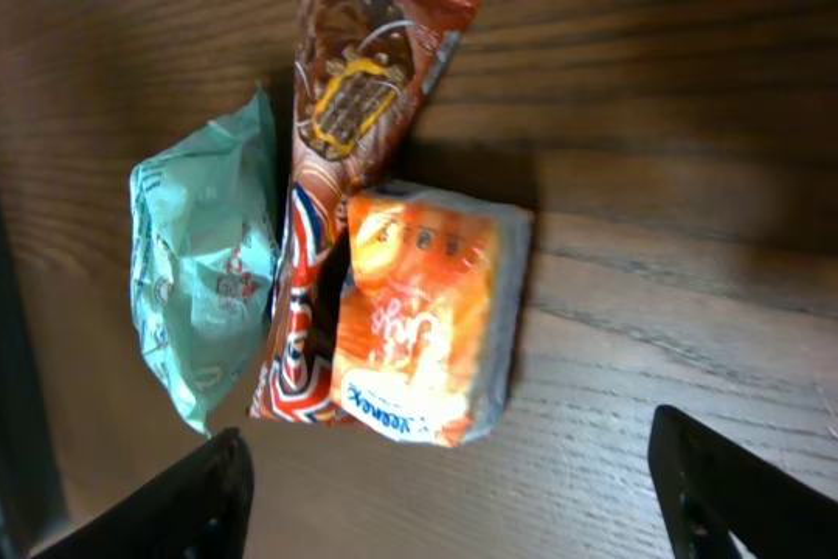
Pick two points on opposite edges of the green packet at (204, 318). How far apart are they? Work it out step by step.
Physical size ≈ 10.8 cm
Endpoints: (204, 126), (204, 434)
Size in pixels = 434 - 126 = 308 px
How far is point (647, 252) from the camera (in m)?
0.129
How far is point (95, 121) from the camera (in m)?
0.269
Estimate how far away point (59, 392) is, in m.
0.391
